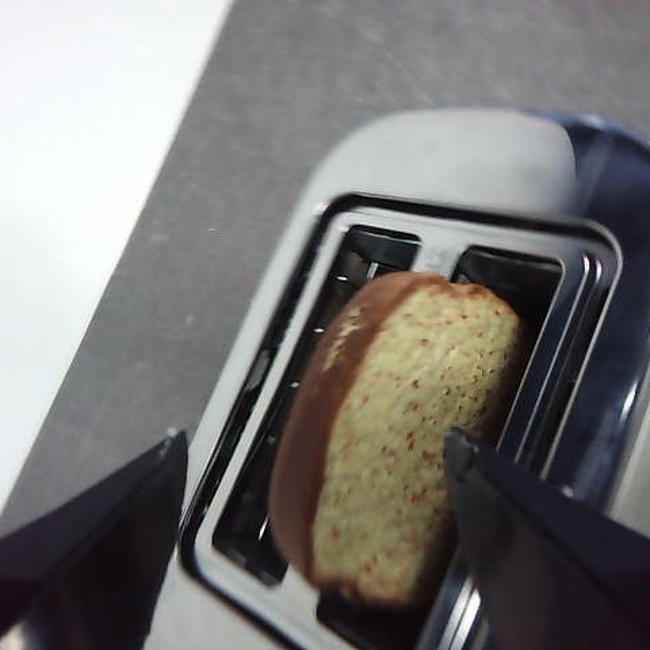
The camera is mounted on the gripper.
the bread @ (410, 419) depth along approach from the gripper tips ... 2.2 inches
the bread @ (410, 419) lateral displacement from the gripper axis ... right: 1.2 inches
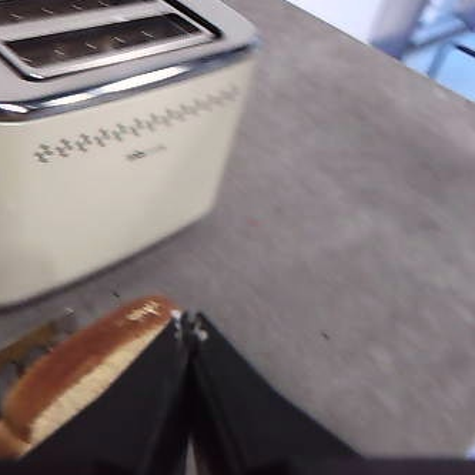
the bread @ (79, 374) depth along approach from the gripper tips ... 4.7 inches
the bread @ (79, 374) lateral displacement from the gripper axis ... left: 1.8 inches
